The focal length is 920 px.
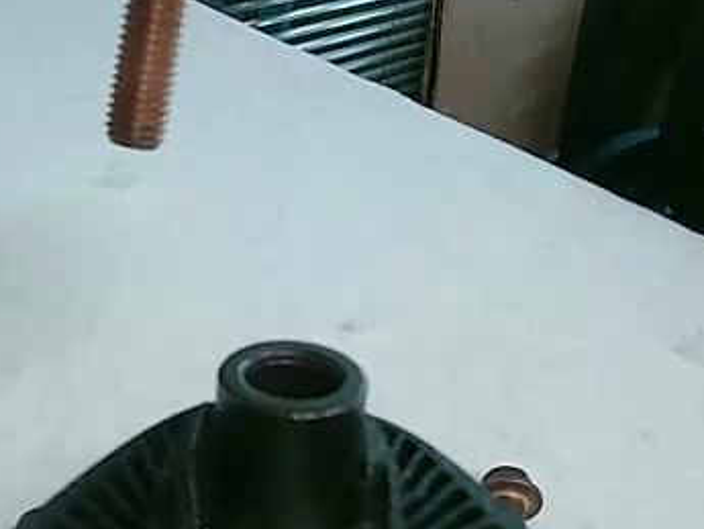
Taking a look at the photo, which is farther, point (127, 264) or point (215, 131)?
point (215, 131)

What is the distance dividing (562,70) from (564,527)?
1.64 m

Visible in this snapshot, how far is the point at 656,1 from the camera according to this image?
71.43 inches

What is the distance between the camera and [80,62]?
50.2cm

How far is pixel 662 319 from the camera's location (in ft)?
1.31

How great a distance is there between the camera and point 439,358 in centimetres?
34.6

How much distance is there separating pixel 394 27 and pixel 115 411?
1.21 meters

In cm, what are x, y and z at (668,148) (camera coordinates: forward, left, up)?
(66.8, -22.4, 8.2)

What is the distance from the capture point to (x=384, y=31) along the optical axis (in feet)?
4.62

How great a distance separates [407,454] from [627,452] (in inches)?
8.80

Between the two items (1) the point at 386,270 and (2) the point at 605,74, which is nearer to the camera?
(1) the point at 386,270

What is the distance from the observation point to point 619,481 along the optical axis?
1.020ft

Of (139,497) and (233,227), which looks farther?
(233,227)

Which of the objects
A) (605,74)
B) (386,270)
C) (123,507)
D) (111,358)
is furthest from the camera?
(605,74)

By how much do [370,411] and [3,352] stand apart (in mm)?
124

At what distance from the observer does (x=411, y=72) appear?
1502 millimetres

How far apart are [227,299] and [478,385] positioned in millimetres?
99

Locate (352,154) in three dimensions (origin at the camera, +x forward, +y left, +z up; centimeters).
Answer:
(47.2, 0.0, 5.6)

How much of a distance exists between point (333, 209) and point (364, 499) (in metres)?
0.30

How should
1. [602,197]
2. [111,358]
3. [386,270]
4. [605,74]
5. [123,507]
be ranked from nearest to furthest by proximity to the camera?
1. [123,507]
2. [111,358]
3. [386,270]
4. [602,197]
5. [605,74]

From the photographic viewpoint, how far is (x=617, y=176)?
0.77m

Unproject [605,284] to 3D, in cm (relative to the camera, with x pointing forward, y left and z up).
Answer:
(41.5, -11.2, -0.9)

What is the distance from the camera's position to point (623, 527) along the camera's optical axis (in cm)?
29.4
